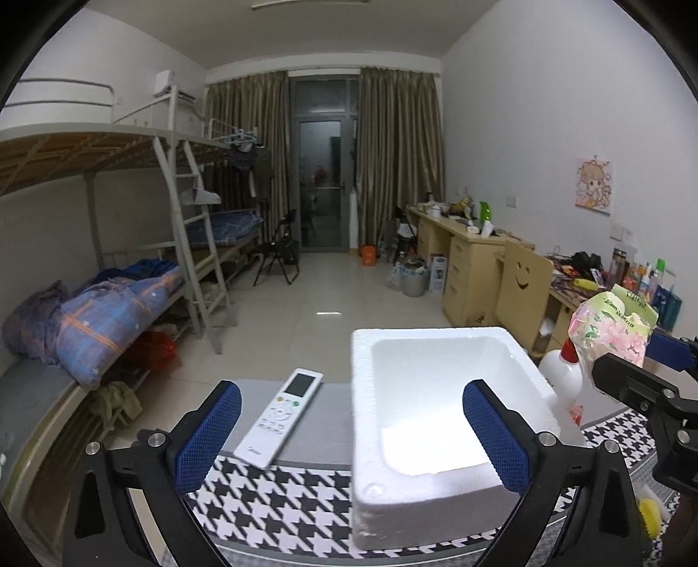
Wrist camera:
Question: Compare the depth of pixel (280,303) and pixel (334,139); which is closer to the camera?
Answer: Going with pixel (280,303).

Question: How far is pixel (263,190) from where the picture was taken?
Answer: The depth is 10.1 ft.

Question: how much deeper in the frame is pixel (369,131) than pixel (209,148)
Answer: Pixel (369,131) is farther by 3.7 ft.

